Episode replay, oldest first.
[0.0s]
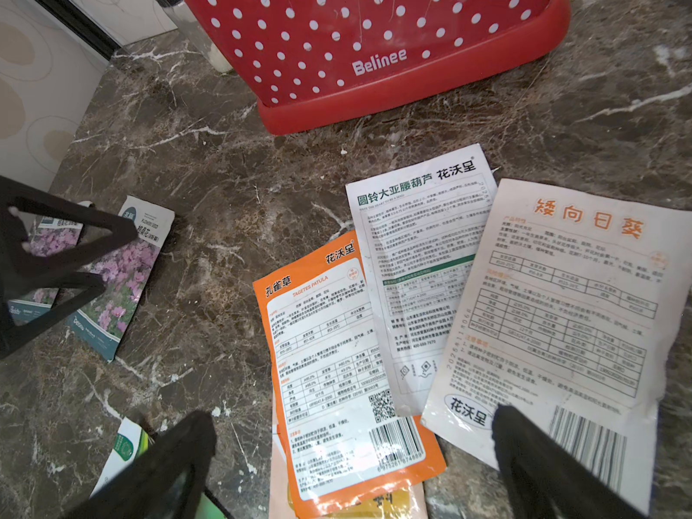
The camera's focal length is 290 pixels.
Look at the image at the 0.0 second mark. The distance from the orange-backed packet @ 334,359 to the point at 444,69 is 23 centimeters.
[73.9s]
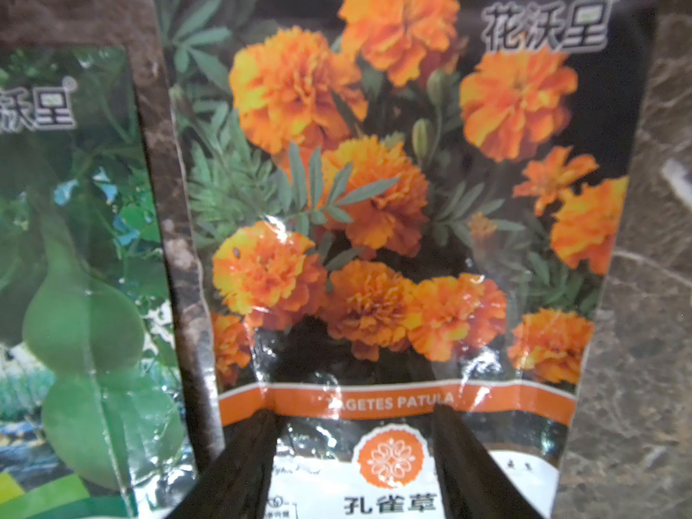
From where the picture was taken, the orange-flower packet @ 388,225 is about 8 centimeters away.
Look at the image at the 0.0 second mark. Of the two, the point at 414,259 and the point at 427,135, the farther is the point at 427,135.
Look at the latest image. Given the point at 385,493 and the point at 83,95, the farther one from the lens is the point at 385,493.
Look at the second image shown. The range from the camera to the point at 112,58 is 7 centimeters.
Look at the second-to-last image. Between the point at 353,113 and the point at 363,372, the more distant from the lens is the point at 353,113.
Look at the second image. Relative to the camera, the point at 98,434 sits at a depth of 9 centimeters.
